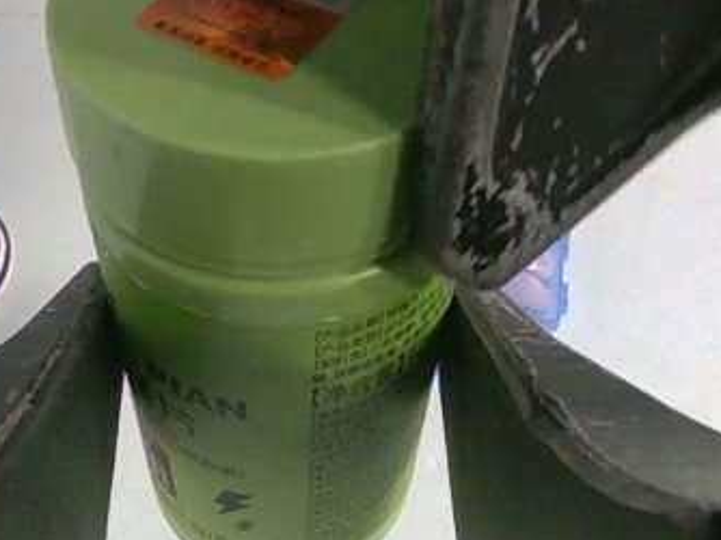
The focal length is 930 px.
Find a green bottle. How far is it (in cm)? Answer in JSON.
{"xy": [238, 18], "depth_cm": 9.8}
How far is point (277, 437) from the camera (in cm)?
11.9
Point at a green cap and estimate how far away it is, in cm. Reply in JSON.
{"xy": [242, 163], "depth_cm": 8.7}
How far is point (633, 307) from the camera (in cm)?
30.3
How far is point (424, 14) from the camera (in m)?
0.099
